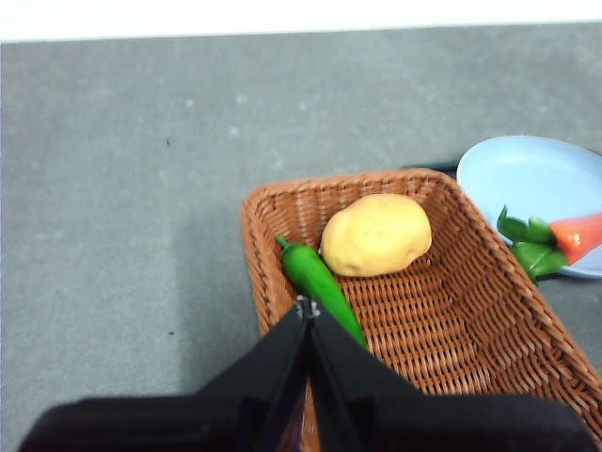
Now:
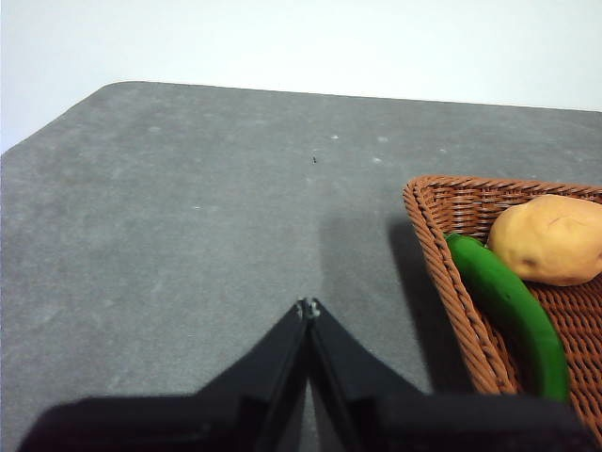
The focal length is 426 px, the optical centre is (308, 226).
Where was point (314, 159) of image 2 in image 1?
[167, 141]
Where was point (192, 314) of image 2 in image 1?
[49, 375]
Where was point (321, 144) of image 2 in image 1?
[174, 117]
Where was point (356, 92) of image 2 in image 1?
[212, 30]
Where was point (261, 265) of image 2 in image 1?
[115, 299]
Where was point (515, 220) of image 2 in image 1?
[338, 232]
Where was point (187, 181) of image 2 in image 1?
[26, 199]
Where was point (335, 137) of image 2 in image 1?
[190, 102]
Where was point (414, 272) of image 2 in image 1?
hidden
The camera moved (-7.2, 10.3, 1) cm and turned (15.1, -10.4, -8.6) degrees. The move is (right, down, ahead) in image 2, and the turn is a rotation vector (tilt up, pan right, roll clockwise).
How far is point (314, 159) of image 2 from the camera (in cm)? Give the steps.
Same point in image 1: (167, 141)
Lens distortion: small
Without the rotation = (167, 141) rotated by (-15.1, 10.4, 8.6) degrees = (256, 242)
Shift in y = 242 − 159 = 83 px
Pixels from centre = 242 − 226 = 16 px
Depth = (focal length × move down − pixels from centre × move ahead) / shift = (426 × 10.3 − 16 × 1) / 83 = (4387.8 − 16) / 83 = 4371.8 / 83 = 52.7 cm
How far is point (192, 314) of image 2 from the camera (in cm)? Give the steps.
Same point in image 1: (49, 375)
Lens distortion: small
Without the rotation = (49, 375) rotated by (-15.1, 10.4, 8.6) degrees = (95, 456)
Shift in y = 456 − 314 = 142 px
Pixels from centre = 456 − 226 = 230 px
Depth = (focal length × move down − pixels from centre × move ahead) / shift = (426 × 10.3 − 230 × 1) / 142 = (4387.8 − 230) / 142 = 4157.8 / 142 = 29.3 cm
